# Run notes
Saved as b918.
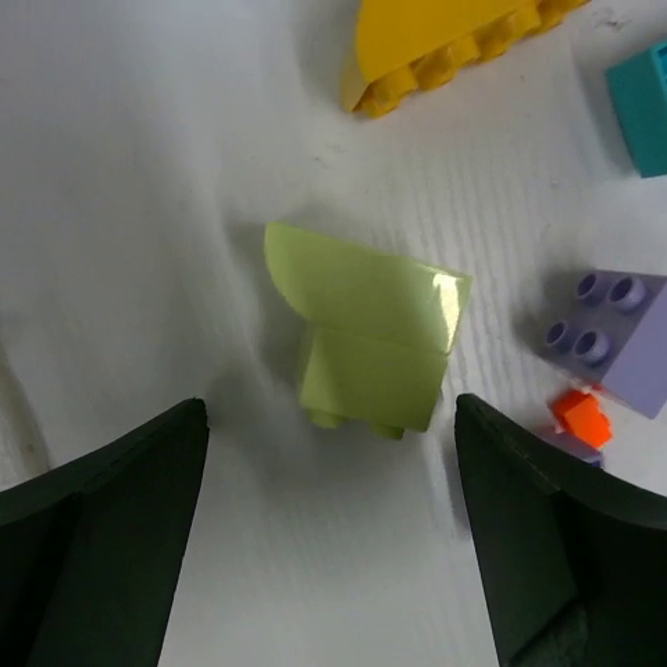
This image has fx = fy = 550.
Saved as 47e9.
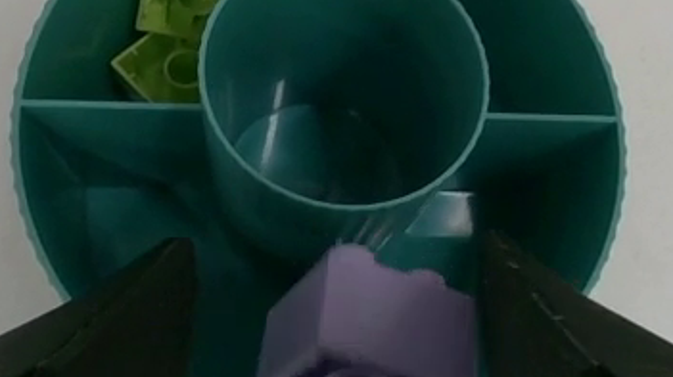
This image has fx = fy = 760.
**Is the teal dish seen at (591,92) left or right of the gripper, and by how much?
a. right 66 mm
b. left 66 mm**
a

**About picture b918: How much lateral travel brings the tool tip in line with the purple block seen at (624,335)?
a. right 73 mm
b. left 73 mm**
a

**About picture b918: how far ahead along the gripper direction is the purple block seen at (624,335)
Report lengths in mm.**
6 mm

